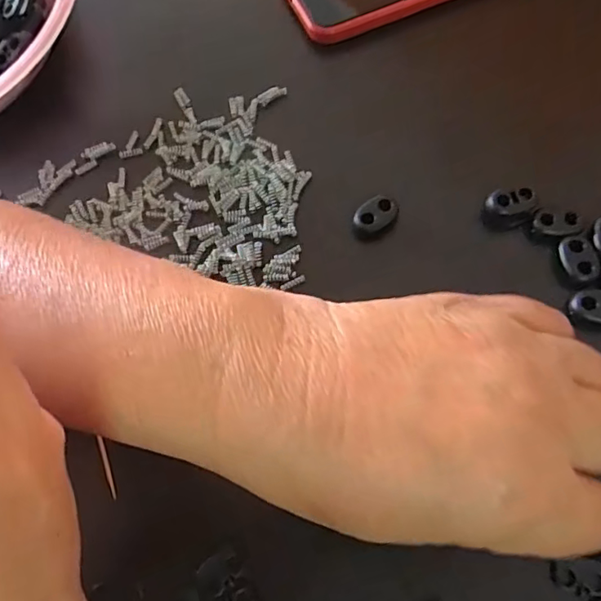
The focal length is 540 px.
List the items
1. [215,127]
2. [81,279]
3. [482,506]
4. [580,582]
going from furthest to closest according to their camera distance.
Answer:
[215,127]
[580,582]
[81,279]
[482,506]

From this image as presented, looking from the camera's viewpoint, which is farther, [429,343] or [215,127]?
[215,127]

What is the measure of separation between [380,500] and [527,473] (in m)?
0.036

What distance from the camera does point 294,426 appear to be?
13.8 centimetres

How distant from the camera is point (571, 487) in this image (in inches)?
5.29

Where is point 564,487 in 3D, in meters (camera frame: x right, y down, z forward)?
(0.065, 0.046, 0.133)

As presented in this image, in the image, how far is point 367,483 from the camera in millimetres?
135

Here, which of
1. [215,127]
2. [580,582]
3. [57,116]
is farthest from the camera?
[57,116]

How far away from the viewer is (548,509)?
5.17 inches

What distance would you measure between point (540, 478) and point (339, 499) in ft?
0.164

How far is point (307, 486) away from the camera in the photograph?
0.463 feet

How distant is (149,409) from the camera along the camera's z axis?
0.470 ft

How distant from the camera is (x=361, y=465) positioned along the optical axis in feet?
0.443

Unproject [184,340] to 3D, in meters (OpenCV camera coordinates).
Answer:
(-0.031, 0.011, 0.144)

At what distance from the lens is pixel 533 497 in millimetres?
130

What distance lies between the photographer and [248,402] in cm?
13.9

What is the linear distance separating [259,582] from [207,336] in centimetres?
10.3

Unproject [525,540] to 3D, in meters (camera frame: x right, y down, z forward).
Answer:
(0.057, 0.061, 0.136)

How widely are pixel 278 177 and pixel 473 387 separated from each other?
150 millimetres

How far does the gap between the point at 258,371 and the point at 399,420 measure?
0.038m

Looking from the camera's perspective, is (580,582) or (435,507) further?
(580,582)

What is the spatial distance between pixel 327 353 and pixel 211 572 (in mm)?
104

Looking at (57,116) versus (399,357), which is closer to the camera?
(399,357)
